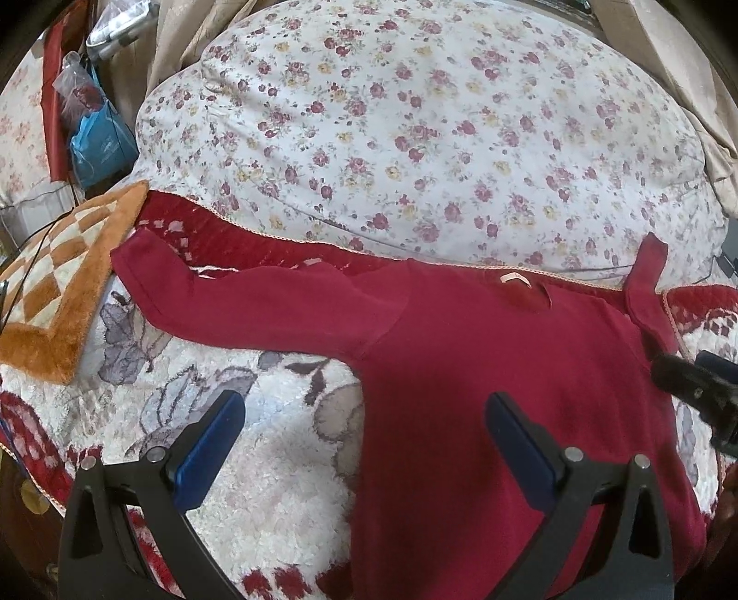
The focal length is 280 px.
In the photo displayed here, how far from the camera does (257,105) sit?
0.396 metres

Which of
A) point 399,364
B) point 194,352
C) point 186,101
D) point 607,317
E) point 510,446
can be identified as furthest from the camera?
point 186,101

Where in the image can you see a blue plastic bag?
(101, 147)

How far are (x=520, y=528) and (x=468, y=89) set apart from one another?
542 millimetres

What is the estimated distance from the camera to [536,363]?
0.791ft

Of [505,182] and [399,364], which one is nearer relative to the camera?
[399,364]

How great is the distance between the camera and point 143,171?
481 mm

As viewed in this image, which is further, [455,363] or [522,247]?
[522,247]

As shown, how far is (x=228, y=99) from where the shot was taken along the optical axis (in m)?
0.399

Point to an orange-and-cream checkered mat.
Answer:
(60,295)

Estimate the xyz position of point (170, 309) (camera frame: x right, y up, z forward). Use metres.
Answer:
(-0.250, 0.001, 0.302)

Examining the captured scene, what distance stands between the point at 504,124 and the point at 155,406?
0.593m

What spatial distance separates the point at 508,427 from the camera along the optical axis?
0.282 feet

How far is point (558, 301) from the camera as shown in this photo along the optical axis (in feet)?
1.080

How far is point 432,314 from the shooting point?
28.8cm

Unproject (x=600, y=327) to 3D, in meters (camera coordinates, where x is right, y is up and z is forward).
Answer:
(0.314, -0.023, 0.281)

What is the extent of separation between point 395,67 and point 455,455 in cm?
52.5

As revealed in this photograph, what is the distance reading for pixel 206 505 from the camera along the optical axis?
0.475ft

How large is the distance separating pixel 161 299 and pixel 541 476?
15.88 inches
